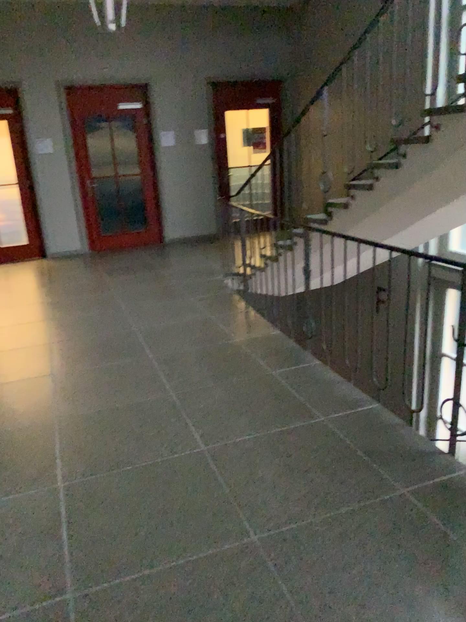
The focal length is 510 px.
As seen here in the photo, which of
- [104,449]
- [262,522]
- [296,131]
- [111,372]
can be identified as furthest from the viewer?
[296,131]

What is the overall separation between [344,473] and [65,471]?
1315 mm

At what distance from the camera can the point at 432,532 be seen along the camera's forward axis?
77.4 inches

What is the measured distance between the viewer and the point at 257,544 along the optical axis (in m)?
1.95

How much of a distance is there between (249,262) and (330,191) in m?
0.89

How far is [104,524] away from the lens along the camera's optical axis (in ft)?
6.87

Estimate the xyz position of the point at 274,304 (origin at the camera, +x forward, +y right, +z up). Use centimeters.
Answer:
(405, 33, 0)

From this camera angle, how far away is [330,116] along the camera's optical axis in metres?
4.15

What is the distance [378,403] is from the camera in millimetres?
2881

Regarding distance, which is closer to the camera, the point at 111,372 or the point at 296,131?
the point at 111,372

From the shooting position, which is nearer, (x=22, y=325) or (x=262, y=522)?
(x=262, y=522)

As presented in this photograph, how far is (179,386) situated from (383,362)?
50.3 inches

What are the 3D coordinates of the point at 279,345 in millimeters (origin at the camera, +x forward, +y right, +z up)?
(3852, 353, -305)

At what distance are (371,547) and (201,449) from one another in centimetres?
97

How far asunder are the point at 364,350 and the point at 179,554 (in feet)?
5.21

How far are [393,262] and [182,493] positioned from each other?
1.53 meters

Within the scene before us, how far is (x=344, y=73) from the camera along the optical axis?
394 cm

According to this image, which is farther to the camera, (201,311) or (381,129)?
(201,311)

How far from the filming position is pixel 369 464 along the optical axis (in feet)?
7.88

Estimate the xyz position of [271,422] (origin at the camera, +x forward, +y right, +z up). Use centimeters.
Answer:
(281, 22, -65)

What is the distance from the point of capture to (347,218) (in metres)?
4.24

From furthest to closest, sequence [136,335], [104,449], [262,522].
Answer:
[136,335] > [104,449] > [262,522]

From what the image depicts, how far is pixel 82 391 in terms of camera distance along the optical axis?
130 inches
